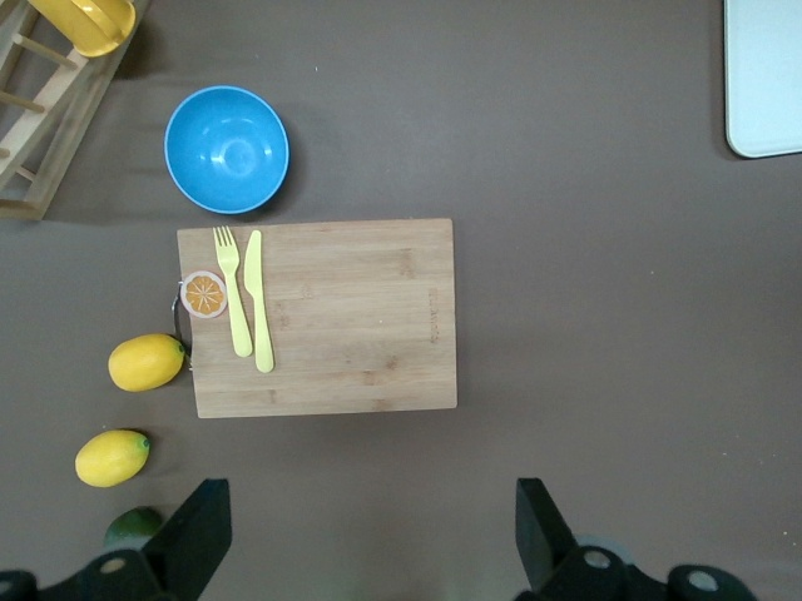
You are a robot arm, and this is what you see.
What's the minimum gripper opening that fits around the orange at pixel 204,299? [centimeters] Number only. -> 5.4
